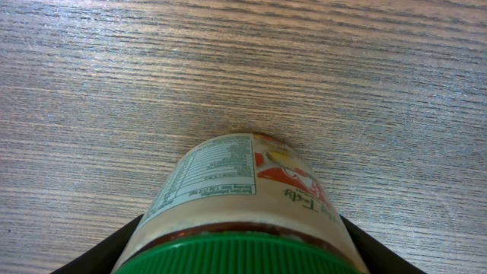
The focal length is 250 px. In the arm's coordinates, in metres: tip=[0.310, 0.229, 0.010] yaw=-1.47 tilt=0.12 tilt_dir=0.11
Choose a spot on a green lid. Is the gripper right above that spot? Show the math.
Green lid: pixel (229, 252)
Spot straight below the gripper: (241, 197)
Gap right in the picture ≈ -0.001 m
Gap up in the picture ≈ 0.027 m (measured parallel to the ground, though from here the point appears below the landing spot)
Picture right, in the arm's axes = (cos(yaw), sin(yaw)) = (cos(-1.47), sin(-1.47)) = (0.101, -0.995)
Picture up, in the arm's axes = (-sin(yaw), cos(yaw)) = (0.995, 0.101)
Move = gap right × picture right + gap up × picture up = -0.001 × (0.101, -0.995) + 0.027 × (0.995, 0.101) = (0.027, 0.004) m
New position = tip + move = (0.310, 0.229) + (0.027, 0.004) = (0.337, 0.233) m
Length of the move = √(0.027² + 0.004²) = 0.027 m
Lined up (within 0.02 m)? 0.027 ≥ 0.02, so no
